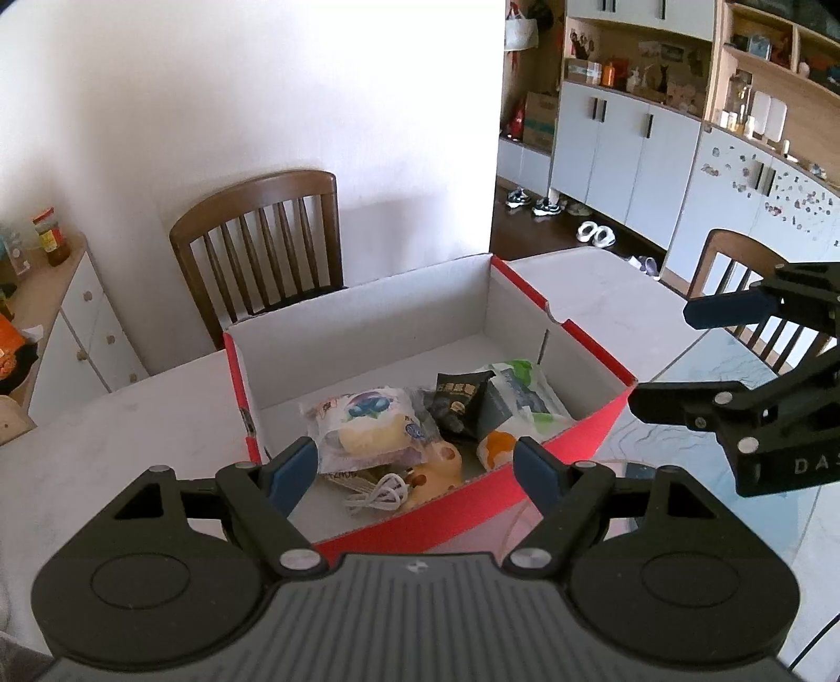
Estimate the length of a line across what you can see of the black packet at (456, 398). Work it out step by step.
Real span ~ 4.2 cm
Opposite edges: (434, 392), (481, 406)
Span in the image = sqrt((481 - 434)**2 + (406 - 392)**2) = 49 px
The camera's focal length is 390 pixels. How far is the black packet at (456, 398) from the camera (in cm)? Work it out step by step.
Depth = focal length * real span / span in the image = 390 * 4.2 / 49 = 33.4 cm
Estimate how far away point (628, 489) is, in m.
0.084
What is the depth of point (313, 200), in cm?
98.1
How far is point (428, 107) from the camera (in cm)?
100.3
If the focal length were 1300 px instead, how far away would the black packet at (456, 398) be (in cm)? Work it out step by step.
Depth = focal length * real span / span in the image = 1300 * 4.2 / 49 = 111.4 cm
